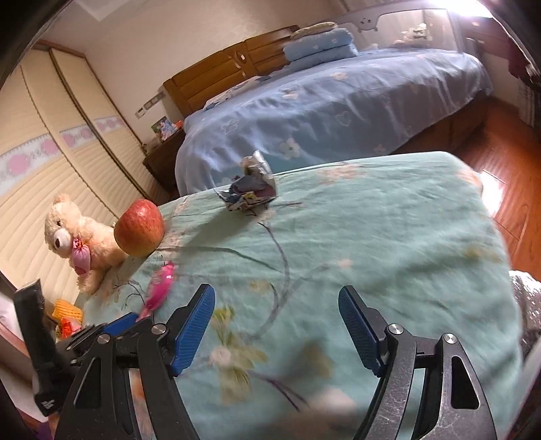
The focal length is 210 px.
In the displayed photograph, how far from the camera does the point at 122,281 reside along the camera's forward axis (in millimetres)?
285

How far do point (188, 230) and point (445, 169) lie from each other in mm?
322

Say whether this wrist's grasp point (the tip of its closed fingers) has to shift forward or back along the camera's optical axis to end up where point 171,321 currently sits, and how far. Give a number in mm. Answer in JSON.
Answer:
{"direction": "back", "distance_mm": 49}

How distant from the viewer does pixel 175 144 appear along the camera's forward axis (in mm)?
1749

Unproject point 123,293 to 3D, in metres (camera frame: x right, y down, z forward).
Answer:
(-0.243, 0.097, 0.259)

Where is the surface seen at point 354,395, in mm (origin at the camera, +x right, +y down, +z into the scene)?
(44, 89, 82)

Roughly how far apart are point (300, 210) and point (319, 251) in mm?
55

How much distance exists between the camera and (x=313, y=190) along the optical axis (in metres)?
0.211

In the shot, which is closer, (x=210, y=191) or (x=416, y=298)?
(x=416, y=298)

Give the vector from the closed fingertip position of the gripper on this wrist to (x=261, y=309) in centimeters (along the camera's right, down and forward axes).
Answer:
(-1.1, 2.2, 2.0)

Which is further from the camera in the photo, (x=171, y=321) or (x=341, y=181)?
(x=341, y=181)

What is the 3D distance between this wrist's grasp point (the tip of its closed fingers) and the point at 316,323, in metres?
0.035

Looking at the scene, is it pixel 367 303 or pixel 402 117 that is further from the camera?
pixel 402 117

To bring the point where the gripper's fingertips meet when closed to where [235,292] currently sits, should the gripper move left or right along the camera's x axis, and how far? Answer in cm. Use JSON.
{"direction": "left", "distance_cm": 3.4}

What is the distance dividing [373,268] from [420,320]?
0.165 feet

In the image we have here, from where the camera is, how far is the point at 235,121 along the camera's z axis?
0.395m

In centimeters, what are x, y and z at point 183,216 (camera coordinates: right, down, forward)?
(-14.7, -2.6, 31.1)

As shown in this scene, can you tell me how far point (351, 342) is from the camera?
106 mm

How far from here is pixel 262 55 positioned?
1738mm

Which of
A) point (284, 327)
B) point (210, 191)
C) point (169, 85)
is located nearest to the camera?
point (284, 327)

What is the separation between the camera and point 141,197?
4.829ft

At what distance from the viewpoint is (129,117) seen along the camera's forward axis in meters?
1.639

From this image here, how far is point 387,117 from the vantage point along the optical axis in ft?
1.359

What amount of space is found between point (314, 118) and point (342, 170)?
23.2 cm

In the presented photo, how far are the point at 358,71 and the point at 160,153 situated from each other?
6.393 ft

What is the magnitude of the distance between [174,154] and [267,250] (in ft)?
6.730

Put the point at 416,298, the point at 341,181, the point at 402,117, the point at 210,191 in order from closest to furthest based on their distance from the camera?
the point at 416,298, the point at 341,181, the point at 210,191, the point at 402,117
